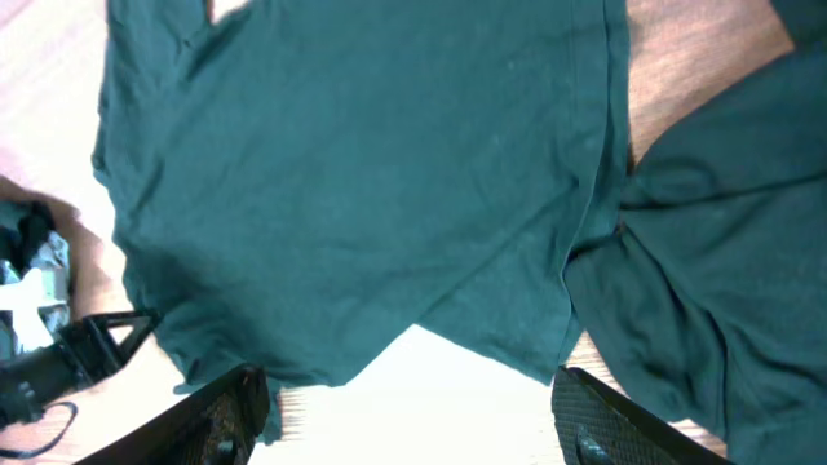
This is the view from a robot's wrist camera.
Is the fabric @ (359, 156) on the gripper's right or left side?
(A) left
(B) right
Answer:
(A) left
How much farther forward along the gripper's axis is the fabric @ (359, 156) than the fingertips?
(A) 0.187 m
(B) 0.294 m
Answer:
(B) 0.294 m
